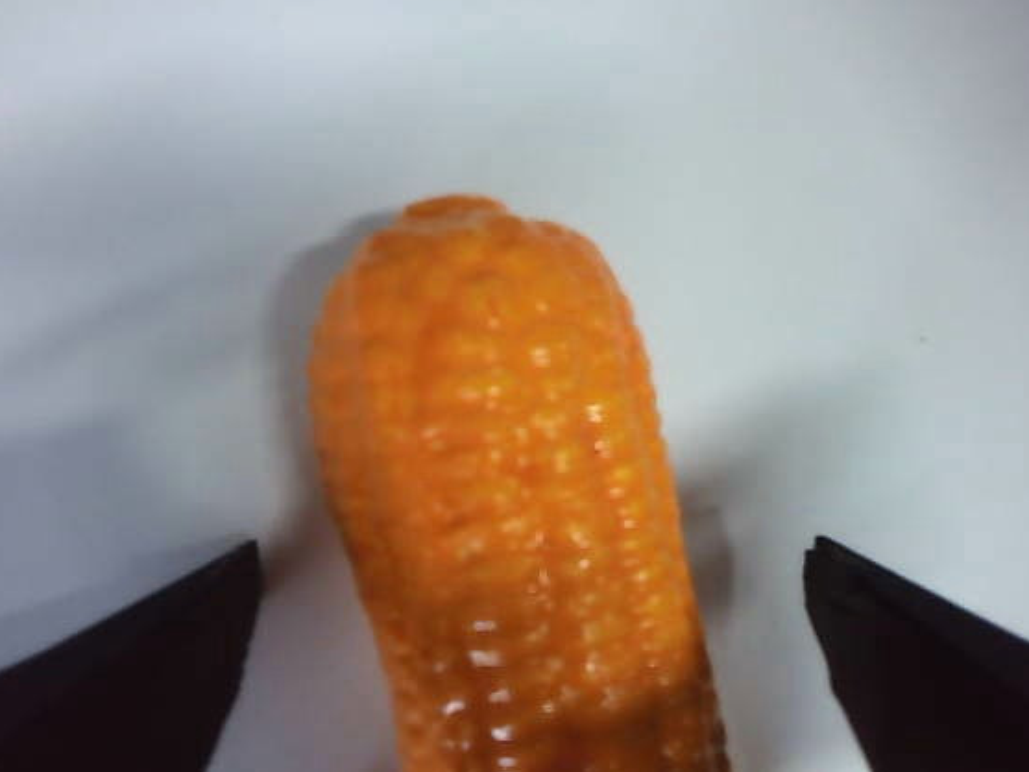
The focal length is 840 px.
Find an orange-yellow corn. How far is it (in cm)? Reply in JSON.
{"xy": [521, 567], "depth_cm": 10.4}
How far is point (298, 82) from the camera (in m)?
0.163
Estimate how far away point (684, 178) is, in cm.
17.0
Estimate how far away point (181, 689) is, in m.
0.086
